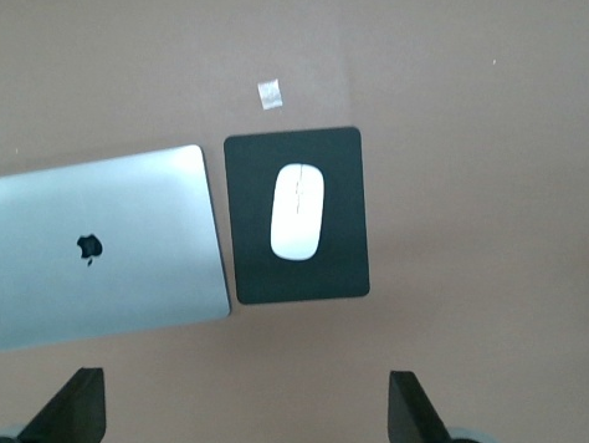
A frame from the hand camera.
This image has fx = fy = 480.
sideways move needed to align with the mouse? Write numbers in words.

right thirty-four millimetres

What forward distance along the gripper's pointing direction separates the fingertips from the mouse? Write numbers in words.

four hundred fifteen millimetres

